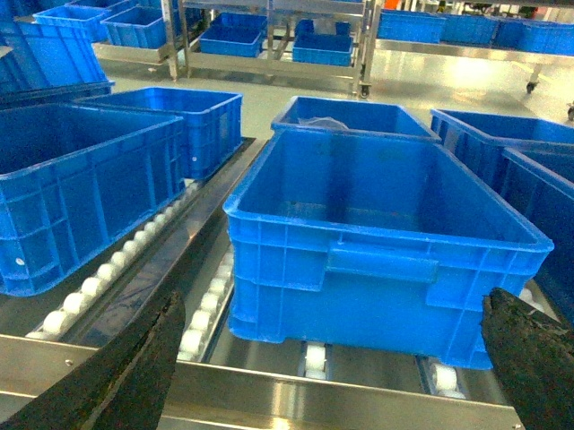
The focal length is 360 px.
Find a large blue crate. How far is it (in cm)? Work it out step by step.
Location: (371, 244)
Opposite edges: (229, 226), (538, 266)
Apparent span = √((538 − 229)² + (266 − 226)²) = 312 px
Real span ≈ 29.7 cm
Distance = focal length × real span / apparent span = 360 × 29.7 / 312 = 34.3 cm
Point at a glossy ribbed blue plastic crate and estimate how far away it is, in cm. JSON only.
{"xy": [210, 112], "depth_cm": 83.5}
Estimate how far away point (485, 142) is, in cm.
74.6
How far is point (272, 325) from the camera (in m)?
0.409
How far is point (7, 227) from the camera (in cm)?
41.6
